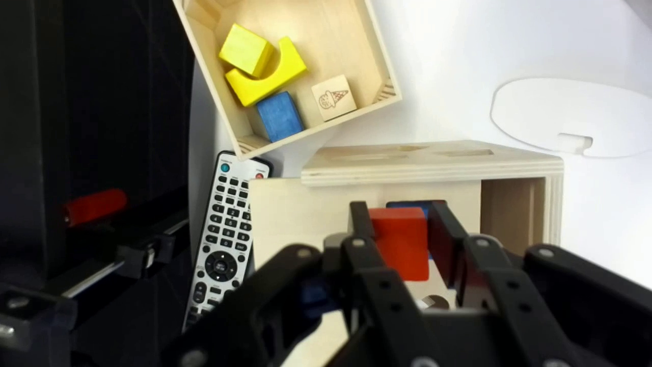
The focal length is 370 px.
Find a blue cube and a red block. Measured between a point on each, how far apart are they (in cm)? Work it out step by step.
Blue cube: at (277, 108), depth ≈ 32.0 cm
Red block: at (399, 223), depth ≈ 16.1 cm
Offset across the image ≈ 11.1 cm
Depth offset = 32.0 - 16.1 = 15.9 cm
Straight-line distance = √(offset across the image² + depth offset²) = √(11.1² + 15.9²) = 19.4 cm
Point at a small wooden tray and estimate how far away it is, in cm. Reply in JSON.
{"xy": [329, 27], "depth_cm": 31.8}
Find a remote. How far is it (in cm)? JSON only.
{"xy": [225, 245], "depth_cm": 33.7}
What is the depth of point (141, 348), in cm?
124.7
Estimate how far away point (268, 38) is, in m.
0.323
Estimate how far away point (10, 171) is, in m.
0.209
